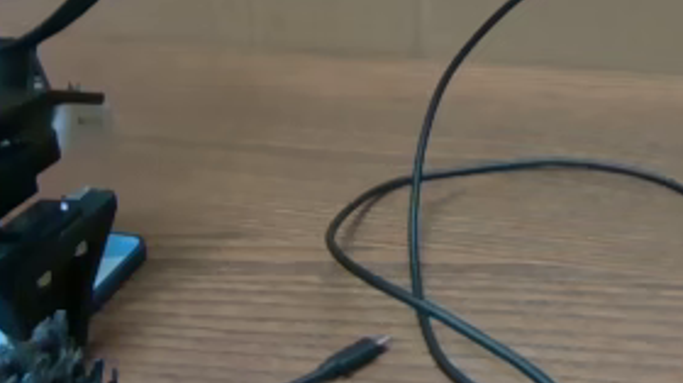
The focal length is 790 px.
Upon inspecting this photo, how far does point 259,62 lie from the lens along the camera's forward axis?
0.662 meters

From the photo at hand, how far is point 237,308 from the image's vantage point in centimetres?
40.4

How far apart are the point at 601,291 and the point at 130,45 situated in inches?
19.21

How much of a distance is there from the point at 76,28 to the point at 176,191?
323 mm

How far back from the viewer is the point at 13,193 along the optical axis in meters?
0.341

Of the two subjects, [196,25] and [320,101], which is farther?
[196,25]

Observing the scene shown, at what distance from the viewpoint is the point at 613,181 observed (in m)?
0.458

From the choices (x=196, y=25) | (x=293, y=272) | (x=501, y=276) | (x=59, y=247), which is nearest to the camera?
(x=59, y=247)

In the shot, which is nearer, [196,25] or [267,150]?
[267,150]

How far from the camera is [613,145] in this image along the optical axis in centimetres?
49.4

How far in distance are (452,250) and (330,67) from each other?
0.263m

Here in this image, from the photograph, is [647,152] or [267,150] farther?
[267,150]

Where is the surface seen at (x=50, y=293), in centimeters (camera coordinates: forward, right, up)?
(36.2, -11.6, -4.0)

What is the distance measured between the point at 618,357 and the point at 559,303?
42mm

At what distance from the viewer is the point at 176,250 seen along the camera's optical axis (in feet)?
1.483

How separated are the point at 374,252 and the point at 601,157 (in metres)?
0.164

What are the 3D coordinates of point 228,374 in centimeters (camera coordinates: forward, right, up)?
(36.7, -4.5, -7.7)

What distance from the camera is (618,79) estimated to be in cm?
57.5

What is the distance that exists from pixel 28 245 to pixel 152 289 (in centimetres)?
10.9

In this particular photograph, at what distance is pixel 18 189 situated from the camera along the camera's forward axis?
344 mm

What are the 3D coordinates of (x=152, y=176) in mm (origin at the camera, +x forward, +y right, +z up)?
(519, -112, 11)

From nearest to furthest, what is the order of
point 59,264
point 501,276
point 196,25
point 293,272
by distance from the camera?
point 59,264 < point 501,276 < point 293,272 < point 196,25

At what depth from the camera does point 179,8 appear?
27.66 inches
